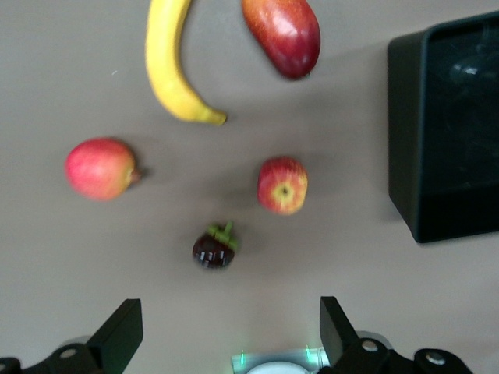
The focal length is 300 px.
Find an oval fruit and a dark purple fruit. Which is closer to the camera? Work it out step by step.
Oval fruit: at (99, 167), depth ≈ 35.5 cm
Dark purple fruit: at (215, 247), depth ≈ 42.9 cm
Comparison: 35.5 < 42.9
Answer: oval fruit
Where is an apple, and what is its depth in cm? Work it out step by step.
Pixel: (283, 179)
Endpoints: (277, 213), (287, 156)
Size in pixels = √((287 - 277)² + (213 - 156)²) = 58 px
True size ≈ 7.4 cm
Distance from the camera = focal length × true size / size in pixels = 300 × 7.4 / 58 = 38.3 cm
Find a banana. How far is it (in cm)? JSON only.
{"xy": [172, 89], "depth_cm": 34.4}
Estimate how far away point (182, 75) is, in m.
0.368
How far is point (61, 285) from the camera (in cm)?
51.5
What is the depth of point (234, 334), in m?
0.572
